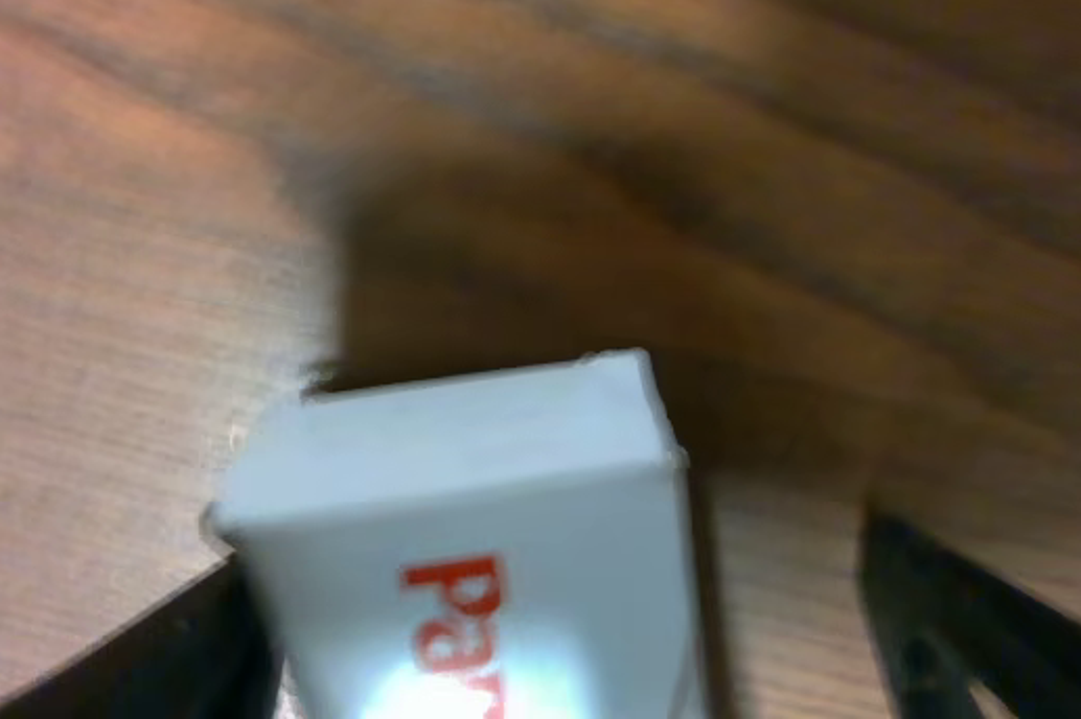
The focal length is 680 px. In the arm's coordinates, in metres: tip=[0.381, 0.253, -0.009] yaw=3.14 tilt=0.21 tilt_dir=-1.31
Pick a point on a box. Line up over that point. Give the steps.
Box: at (463, 531)
Spot straight below the gripper: (559, 589)
Offset right in the image ≈ -0.008 m
Offset up in the image ≈ 0.021 m
Image right, in the arm's axes = (cos(yaw), sin(yaw)) = (cos(3.14), sin(3.14)) = (-1.000, 0.002)
Image up, in the arm's axes = (-sin(yaw), cos(yaw)) = (-0.002, -1.000)
Move = offset right × image right + offset up × image up = -0.008 × (-1.000, 0.002) + 0.021 × (-0.002, -1.000) = (0.008, -0.021) m
Goal = tip + move = (0.381, 0.253) + (0.008, -0.021) = (0.389, 0.232) m
Length of the move = √(0.008² + (-0.021)²) = 0.022 m
Lined up before the move (within 0.02 m)? 0.022 ≥ 0.02, so no
